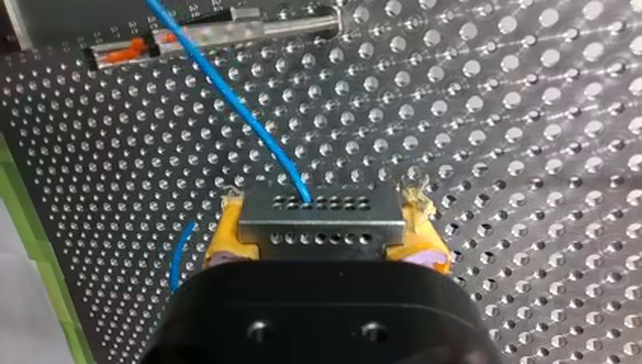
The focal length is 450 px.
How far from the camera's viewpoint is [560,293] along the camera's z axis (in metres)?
0.29

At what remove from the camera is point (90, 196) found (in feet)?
1.45

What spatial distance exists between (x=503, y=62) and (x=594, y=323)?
0.17 metres

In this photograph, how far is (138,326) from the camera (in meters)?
0.49

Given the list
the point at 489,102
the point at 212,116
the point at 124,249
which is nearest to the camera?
the point at 489,102

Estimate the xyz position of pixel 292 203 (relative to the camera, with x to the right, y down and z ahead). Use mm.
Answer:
(-7, 5, 123)

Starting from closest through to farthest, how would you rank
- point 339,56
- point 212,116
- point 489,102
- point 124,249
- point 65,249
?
point 489,102 < point 339,56 < point 212,116 < point 124,249 < point 65,249

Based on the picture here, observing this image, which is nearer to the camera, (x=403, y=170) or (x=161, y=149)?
(x=403, y=170)

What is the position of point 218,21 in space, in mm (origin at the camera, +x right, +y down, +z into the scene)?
(-39, -64, 177)

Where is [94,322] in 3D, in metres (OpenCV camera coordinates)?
(-0.259, 0.155, 0.524)

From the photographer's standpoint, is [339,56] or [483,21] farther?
[339,56]

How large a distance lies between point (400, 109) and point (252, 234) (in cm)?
19.0

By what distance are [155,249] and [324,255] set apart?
1.155 feet

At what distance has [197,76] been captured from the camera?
338mm

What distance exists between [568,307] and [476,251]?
6.5 centimetres

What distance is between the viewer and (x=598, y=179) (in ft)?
0.83

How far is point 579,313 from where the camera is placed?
0.940ft

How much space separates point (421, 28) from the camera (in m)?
0.26

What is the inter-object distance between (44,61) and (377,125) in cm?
30.5

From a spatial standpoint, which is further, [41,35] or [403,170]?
[41,35]

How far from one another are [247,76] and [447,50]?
138 mm

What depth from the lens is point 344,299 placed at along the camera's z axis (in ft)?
0.26

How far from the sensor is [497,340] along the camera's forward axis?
317mm
